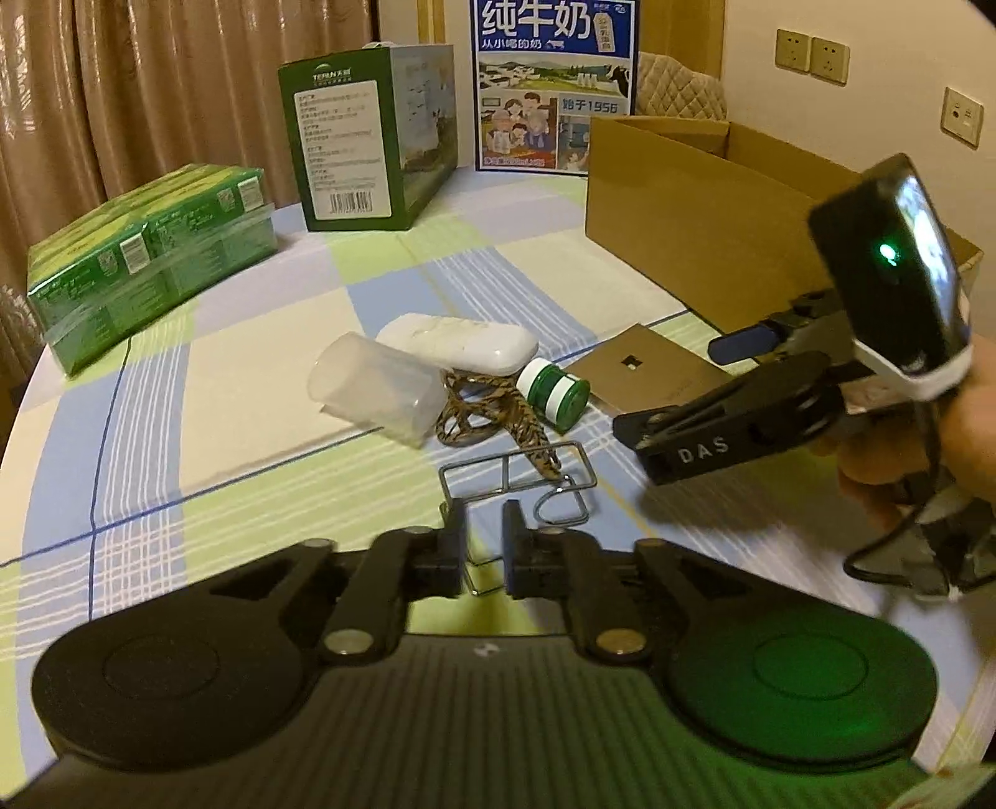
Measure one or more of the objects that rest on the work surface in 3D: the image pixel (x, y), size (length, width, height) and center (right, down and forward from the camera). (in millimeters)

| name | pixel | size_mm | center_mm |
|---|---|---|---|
| brown braided cord | [478, 406] | [78, 40, 20] | [3, 7, 253] |
| translucent plastic cup | [360, 380] | [80, 42, 29] | [-69, -9, 264] |

